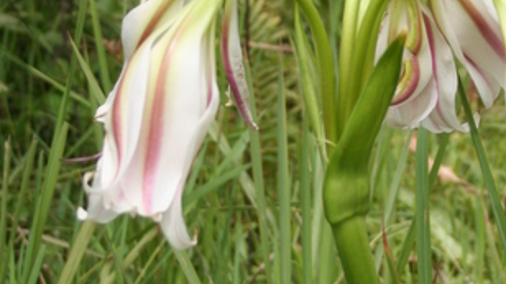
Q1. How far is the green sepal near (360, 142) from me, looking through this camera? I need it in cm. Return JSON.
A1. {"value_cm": 69.4}

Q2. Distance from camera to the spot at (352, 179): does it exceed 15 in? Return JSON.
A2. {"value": true}

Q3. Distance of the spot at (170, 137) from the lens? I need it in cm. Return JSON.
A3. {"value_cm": 65.8}

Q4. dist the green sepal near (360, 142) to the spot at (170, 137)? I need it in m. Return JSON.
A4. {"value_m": 0.079}

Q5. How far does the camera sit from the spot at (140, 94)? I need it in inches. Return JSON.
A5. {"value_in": 25.9}

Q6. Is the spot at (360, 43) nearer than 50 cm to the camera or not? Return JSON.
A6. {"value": false}

